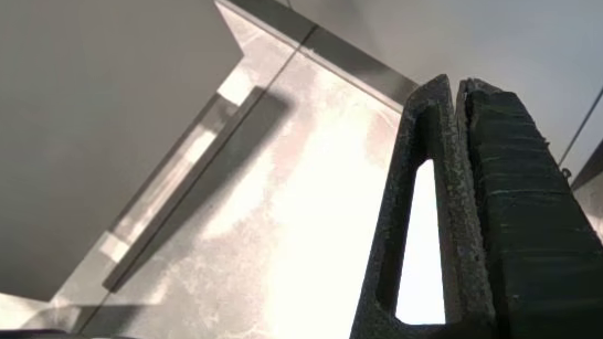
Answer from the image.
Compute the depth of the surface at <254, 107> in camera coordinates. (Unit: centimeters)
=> about 85.1cm
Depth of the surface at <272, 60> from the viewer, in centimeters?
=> about 86.1cm
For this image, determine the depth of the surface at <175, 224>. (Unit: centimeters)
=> about 83.6cm
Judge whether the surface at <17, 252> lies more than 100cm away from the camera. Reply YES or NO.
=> NO
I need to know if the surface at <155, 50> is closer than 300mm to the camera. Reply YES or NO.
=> NO
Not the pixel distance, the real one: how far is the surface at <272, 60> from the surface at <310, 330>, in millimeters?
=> about 318mm
